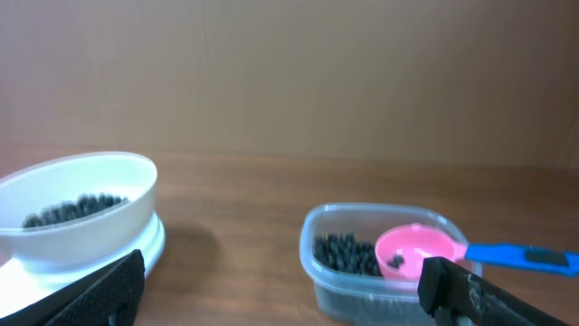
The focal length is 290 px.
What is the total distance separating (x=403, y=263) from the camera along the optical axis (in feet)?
1.010

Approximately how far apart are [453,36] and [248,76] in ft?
1.258

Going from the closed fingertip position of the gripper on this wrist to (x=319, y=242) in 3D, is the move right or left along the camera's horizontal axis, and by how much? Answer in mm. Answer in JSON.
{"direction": "right", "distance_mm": 37}

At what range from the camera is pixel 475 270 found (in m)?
0.255

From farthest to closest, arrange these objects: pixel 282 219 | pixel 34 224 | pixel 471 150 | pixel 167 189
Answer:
pixel 471 150, pixel 167 189, pixel 282 219, pixel 34 224

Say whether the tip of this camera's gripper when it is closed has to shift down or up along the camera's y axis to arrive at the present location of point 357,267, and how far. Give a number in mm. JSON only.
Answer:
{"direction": "down", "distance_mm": 77}

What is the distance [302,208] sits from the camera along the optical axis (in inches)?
18.23

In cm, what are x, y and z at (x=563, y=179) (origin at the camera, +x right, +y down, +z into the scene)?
(53.1, 3.3, 55.8)

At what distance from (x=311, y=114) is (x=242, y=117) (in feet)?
0.477

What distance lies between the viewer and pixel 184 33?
21.88 inches

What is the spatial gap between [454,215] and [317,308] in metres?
0.280

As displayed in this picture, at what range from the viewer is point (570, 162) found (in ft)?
1.957

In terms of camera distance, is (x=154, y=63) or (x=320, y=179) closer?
(x=320, y=179)

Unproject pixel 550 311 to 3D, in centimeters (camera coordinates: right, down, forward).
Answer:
(26.9, 15.2, 29.6)

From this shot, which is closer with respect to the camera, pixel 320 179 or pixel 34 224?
pixel 34 224

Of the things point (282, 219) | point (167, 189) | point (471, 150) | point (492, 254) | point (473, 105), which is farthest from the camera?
point (471, 150)

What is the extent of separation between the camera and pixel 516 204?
0.477m

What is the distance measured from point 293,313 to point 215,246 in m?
0.139

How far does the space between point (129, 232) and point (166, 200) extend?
0.176m

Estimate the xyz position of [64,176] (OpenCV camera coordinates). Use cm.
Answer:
(-28.3, 1.7, 37.1)

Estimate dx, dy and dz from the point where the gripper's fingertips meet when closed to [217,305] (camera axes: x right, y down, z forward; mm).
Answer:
(-71, 112, 205)

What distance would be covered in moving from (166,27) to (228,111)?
194 millimetres

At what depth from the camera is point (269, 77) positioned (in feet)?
1.893

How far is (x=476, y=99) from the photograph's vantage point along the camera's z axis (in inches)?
22.09

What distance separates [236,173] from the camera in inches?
22.38

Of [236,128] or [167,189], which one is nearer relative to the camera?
[167,189]

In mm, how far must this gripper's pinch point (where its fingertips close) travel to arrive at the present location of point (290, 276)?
261
